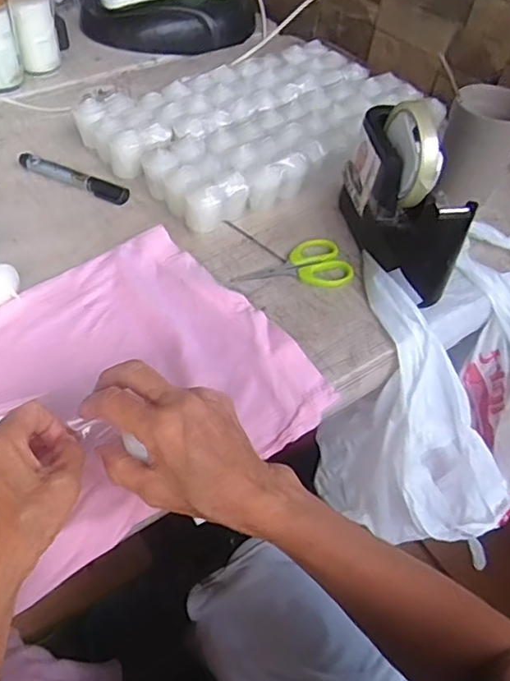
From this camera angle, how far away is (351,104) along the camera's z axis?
735 millimetres

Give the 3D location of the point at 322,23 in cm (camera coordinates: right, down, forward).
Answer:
(11.5, -56.3, 105.4)

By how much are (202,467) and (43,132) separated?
557 mm

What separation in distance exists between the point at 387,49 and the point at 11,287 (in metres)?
0.773

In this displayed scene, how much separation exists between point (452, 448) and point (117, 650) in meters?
0.445

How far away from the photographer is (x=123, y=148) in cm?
63.1

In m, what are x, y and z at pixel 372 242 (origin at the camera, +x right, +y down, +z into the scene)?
(0.111, -0.094, 0.573)

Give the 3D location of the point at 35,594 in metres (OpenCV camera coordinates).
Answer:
(-0.140, 0.161, 0.352)

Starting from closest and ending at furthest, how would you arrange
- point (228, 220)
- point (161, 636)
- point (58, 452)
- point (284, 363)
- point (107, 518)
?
1. point (58, 452)
2. point (107, 518)
3. point (284, 363)
4. point (228, 220)
5. point (161, 636)

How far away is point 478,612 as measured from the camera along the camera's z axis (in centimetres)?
37.7

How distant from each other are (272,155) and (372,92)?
22.3 centimetres

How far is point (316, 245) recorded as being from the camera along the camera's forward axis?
1.941ft

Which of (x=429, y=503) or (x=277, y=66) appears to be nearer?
(x=429, y=503)

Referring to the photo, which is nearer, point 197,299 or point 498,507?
point 197,299

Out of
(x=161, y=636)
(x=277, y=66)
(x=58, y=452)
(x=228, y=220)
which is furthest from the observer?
(x=277, y=66)

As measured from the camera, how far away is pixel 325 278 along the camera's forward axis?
572 millimetres

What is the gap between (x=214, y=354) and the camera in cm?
48.2

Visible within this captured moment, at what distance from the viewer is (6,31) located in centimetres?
73.9

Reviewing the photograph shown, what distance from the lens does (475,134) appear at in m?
0.612

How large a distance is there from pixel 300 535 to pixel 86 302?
0.904 ft

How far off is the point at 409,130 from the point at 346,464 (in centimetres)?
32.0

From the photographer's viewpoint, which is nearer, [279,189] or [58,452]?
[58,452]

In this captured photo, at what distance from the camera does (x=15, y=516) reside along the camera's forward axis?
0.974 feet
